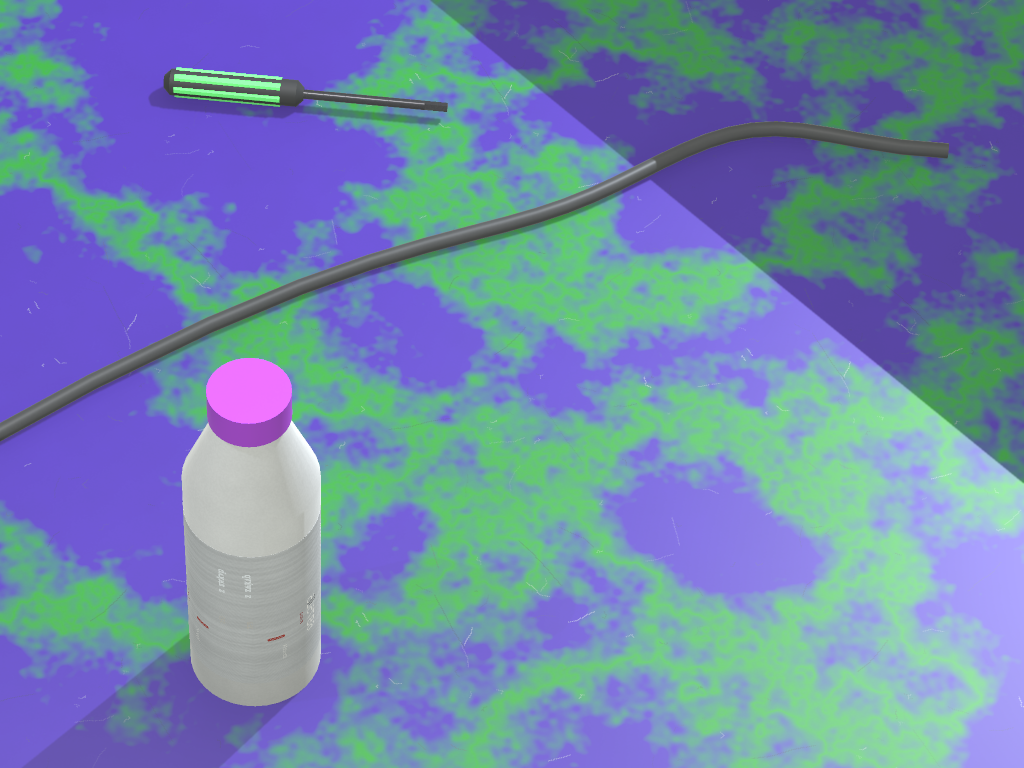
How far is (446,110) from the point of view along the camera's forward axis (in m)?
1.52

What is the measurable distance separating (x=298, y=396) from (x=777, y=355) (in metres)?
0.20

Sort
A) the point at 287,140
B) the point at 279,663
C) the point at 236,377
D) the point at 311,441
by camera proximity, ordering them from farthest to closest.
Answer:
the point at 287,140 → the point at 311,441 → the point at 279,663 → the point at 236,377

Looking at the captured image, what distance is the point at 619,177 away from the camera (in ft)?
4.91

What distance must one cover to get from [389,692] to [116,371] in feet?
0.62

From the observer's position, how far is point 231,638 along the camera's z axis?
1.29m

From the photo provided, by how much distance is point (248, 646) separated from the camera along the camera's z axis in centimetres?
129.0

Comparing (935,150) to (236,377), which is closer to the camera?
(236,377)

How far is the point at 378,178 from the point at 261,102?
0.215 ft

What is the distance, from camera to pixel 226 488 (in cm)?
122.9

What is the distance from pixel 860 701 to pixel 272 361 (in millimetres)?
284

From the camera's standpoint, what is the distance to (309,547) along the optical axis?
1264 mm

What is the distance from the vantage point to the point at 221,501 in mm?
1233

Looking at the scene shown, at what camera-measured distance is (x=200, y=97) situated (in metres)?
1.52

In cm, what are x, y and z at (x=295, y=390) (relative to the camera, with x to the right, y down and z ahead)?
(-8.8, 0.3, 142.1)

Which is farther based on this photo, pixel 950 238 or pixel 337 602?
pixel 950 238

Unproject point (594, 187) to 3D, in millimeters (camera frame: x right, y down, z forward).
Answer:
(35, -84, 1492)

